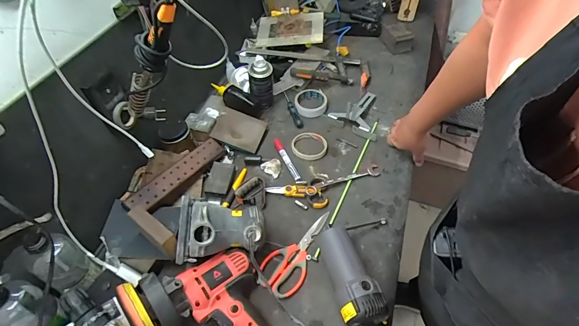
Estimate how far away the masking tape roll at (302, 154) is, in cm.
82.2
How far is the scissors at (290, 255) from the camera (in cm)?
65.7
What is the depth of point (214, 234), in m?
0.541
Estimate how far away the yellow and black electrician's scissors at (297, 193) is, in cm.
72.9
